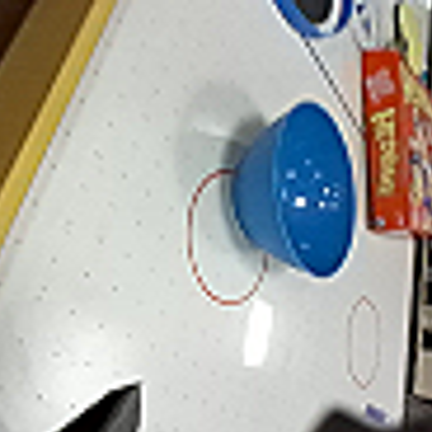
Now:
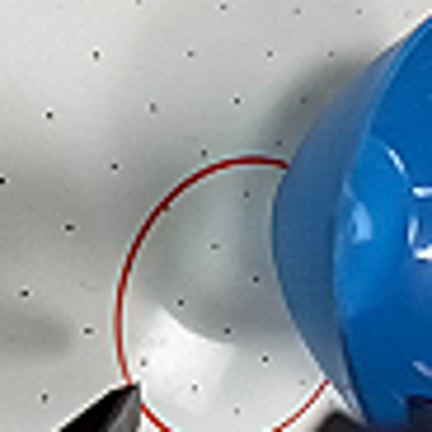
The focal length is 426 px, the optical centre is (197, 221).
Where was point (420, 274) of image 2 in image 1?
[297, 208]
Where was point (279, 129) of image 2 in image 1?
[231, 156]
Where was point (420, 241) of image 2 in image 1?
[291, 199]
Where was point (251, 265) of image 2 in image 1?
[231, 217]
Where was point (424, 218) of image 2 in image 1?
[291, 188]
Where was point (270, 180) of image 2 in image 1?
[231, 179]
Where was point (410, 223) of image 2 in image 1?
[286, 191]
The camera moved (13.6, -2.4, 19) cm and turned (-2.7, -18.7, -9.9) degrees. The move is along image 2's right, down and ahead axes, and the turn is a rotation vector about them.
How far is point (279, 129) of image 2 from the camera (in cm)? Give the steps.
Same point in image 1: (231, 156)
Lens distortion: small
Without the rotation = (231, 156) rotated by (2.7, 18.7, 9.9) degrees = (395, 149)
Disparity in x = 395 − 279 = 116 px
Pixels from centre = 395 − 197 = 198 px
Depth = (focal length × move right − pixels from centre × move ahead) / disparity = (426 × 13.6 − 198 × 19) / 116 = (5793.6 − 3762) / 116 = 2031.6 / 116 = 17.5 cm
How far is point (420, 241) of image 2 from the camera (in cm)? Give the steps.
Same point in image 1: (291, 199)
Lens distortion: small
Without the rotation = (291, 199) rotated by (2.7, 18.7, 9.9) degrees = (459, 206)
Disparity in x = 459 − 420 = 39 px
Pixels from centre = 459 − 197 = 262 px
Depth = (focal length × move right − pixels from centre × move ahead) / disparity = (426 × 13.6 − 262 × 19) / 39 = (5793.6 − 4978) / 39 = 815.6 / 39 = 20.9 cm
